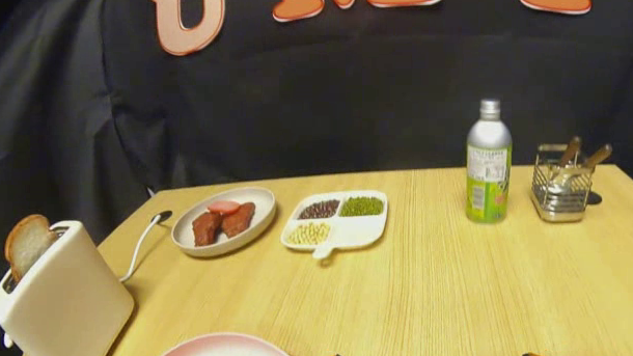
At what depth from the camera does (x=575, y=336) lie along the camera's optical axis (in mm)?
211

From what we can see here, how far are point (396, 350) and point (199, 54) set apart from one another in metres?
0.909

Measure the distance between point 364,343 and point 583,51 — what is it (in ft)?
2.295

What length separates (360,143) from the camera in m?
0.778

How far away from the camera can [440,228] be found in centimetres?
44.7

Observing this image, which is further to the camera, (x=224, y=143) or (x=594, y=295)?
(x=224, y=143)

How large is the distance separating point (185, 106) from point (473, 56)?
0.796 meters

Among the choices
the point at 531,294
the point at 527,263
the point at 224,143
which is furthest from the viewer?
the point at 224,143

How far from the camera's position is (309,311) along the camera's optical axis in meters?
0.359

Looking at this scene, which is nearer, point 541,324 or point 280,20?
point 541,324

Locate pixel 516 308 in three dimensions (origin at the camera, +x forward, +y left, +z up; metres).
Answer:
(0.273, -0.193, -0.150)

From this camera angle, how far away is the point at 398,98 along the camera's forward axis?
0.691 metres

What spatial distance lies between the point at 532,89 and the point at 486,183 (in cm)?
34.0

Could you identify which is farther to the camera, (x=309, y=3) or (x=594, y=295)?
(x=309, y=3)

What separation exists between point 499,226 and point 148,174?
1.145 metres

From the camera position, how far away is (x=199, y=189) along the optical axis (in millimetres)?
864

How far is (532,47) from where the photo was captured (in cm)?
52.6

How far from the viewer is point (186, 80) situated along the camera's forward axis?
36.03 inches

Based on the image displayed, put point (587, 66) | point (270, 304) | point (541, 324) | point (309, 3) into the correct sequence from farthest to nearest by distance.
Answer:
point (309, 3) > point (587, 66) > point (270, 304) > point (541, 324)

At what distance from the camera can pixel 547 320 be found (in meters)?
0.243

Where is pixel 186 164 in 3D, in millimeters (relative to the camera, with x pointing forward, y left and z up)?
(1096, 446, 64)

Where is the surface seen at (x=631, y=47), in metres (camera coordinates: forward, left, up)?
(0.424, -0.583, 0.353)

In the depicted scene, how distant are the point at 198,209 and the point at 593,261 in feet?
2.237
